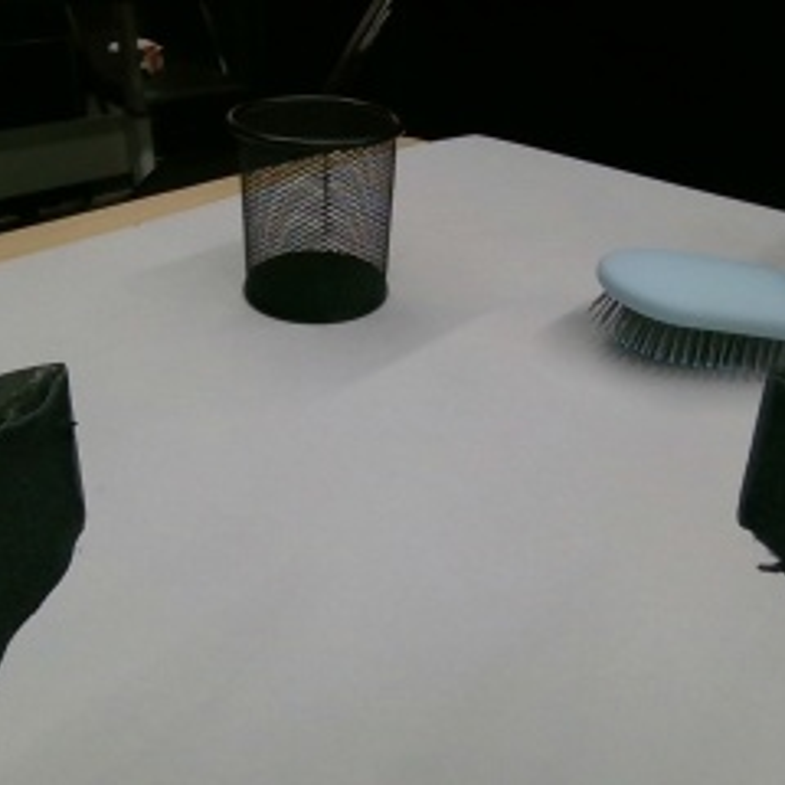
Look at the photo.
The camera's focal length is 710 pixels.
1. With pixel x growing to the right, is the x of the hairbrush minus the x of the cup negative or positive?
Positive
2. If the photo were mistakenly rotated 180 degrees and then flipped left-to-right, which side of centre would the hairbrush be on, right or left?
Right
